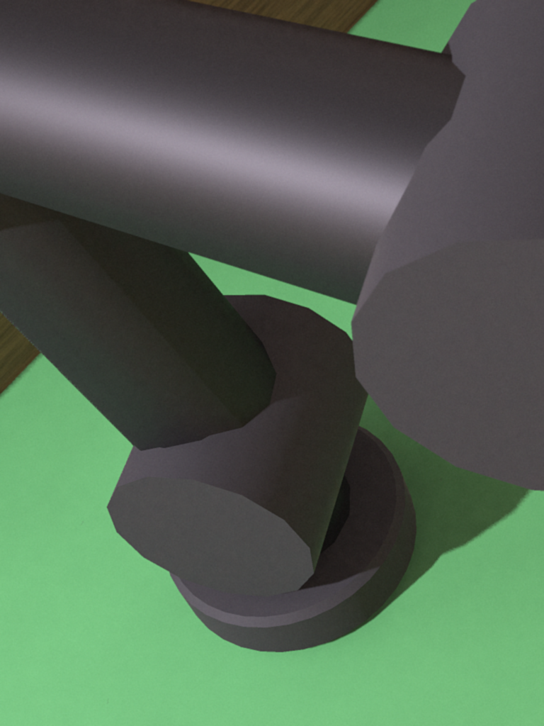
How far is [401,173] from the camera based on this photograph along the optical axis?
1.135 feet

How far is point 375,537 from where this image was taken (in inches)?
25.77

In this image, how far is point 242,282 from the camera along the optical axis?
87.7 centimetres

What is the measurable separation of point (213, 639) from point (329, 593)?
0.279ft

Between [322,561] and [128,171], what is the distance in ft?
1.045

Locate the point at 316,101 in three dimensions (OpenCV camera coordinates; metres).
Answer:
(0.013, -0.077, 0.362)

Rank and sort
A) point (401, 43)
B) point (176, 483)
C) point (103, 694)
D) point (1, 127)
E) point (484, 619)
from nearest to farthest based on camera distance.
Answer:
point (1, 127) < point (176, 483) < point (484, 619) < point (103, 694) < point (401, 43)

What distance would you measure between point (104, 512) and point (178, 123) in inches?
17.16

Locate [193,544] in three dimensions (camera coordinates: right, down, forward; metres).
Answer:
(-0.040, 0.091, 0.619)

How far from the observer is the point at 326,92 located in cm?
36.2

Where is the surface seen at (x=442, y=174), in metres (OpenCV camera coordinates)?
(0.045, -0.050, 0.328)

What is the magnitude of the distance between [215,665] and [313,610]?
0.074 meters

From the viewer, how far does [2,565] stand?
2.534 ft

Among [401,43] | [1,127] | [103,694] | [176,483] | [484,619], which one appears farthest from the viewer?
[401,43]

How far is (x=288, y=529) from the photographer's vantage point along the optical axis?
579 mm

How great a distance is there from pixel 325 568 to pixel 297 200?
0.328 metres

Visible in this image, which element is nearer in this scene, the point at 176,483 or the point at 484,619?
the point at 176,483

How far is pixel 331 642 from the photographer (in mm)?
662

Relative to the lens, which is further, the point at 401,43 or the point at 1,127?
the point at 401,43

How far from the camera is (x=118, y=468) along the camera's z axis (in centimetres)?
79.6

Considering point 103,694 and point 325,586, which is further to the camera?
point 103,694

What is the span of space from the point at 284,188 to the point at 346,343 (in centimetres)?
28.0

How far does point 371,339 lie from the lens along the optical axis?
33.9 centimetres
